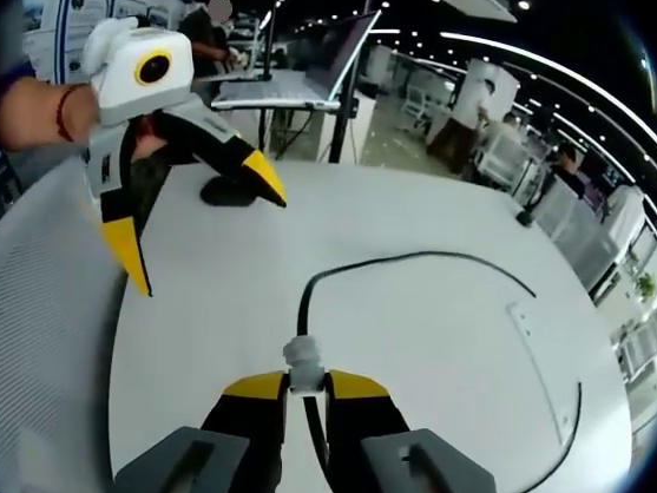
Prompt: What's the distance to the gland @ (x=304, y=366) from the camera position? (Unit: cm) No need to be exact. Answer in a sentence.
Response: The gland @ (x=304, y=366) lies at roughly 11 cm from the camera.

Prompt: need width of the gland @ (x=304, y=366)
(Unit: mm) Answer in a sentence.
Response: Width-wise, the gland @ (x=304, y=366) comes in at 15 mm.

